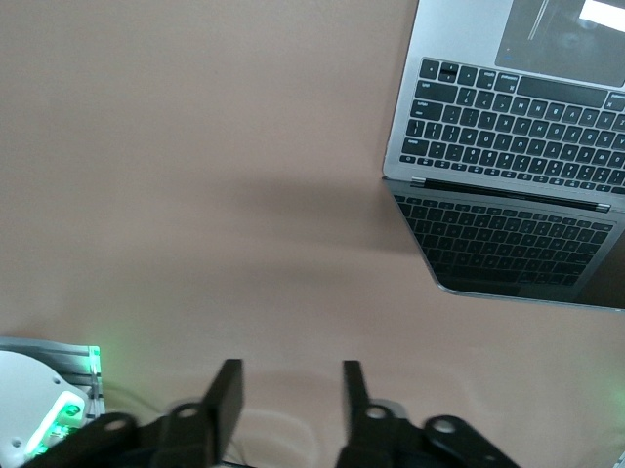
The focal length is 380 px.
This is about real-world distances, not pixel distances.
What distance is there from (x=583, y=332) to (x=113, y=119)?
2.063 ft

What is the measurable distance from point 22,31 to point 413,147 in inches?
14.89

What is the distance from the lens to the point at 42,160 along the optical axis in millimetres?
385

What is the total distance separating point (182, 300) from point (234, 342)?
8.8cm

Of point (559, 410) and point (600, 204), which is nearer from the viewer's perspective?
point (600, 204)

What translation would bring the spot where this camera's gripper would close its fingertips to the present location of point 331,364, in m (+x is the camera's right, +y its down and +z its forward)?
(0.032, 0.108, 0.347)

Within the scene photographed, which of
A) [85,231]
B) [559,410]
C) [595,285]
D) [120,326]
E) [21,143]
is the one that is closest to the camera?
[595,285]

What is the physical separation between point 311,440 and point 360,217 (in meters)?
0.37

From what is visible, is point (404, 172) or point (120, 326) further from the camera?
point (120, 326)

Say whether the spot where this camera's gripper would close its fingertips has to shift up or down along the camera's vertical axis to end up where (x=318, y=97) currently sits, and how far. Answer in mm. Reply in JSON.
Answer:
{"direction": "up", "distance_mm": 201}

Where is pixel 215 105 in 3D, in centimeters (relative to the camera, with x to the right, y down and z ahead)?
(-9.8, -13.0, 37.0)

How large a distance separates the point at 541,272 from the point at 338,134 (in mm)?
224

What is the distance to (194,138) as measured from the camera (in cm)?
38.3

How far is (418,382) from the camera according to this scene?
53.2cm

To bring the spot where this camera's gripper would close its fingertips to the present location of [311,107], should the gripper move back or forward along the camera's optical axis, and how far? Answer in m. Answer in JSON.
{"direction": "forward", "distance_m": 0.211}

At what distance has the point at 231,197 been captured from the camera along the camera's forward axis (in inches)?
16.14

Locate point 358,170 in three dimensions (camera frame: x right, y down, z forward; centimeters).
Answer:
(4.6, -7.3, 40.3)

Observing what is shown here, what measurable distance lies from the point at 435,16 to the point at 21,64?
0.38m

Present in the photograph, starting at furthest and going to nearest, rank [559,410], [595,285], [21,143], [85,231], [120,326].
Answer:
[559,410] > [120,326] > [85,231] > [21,143] > [595,285]

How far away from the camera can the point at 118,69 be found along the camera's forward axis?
35.3cm

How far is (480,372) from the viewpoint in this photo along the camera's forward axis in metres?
0.53

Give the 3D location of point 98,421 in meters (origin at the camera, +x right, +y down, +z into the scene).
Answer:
(-0.062, 0.053, 0.108)

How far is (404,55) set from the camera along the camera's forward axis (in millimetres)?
358

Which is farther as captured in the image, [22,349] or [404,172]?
[22,349]

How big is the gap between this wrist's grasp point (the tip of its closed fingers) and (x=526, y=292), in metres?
0.17

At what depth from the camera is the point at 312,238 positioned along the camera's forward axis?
0.43 metres

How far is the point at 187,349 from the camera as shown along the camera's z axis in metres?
0.49
